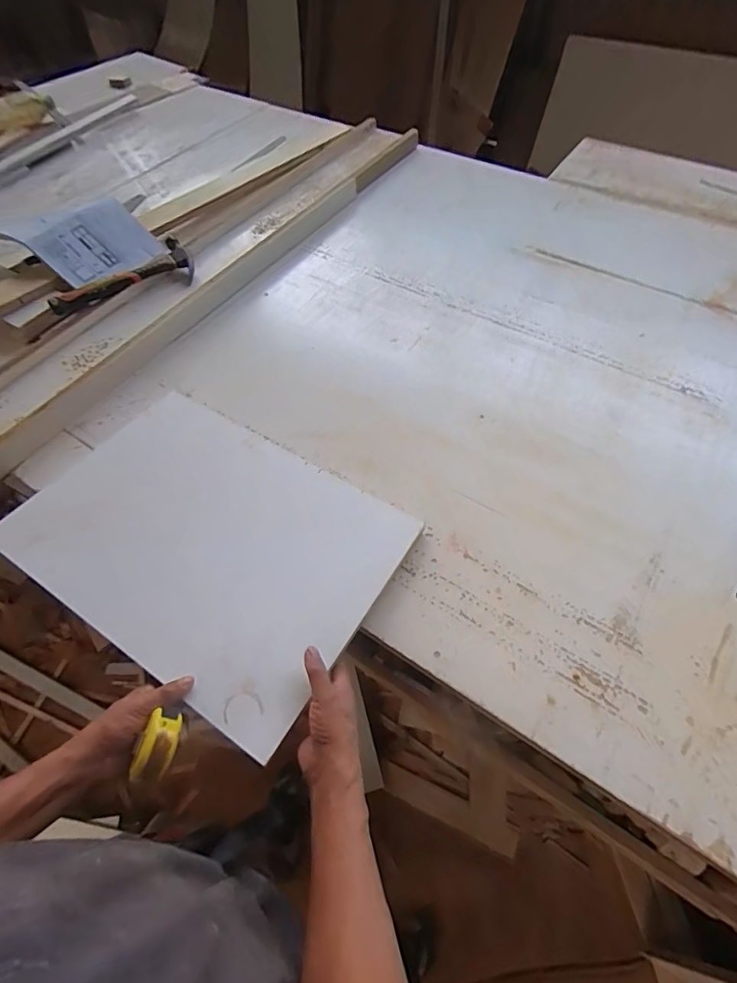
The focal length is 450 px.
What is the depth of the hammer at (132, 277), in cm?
88.7
